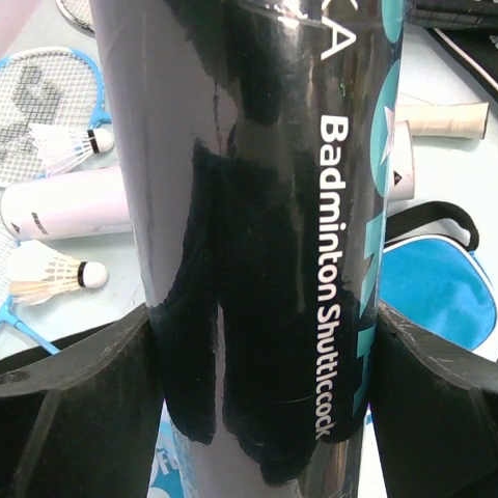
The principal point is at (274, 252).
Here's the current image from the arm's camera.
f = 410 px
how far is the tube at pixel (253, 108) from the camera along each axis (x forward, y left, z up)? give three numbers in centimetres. (7.0, 0.4, 2.5)
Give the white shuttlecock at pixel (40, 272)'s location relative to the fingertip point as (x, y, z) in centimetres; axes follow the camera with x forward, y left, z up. (24.1, 22.5, -0.2)
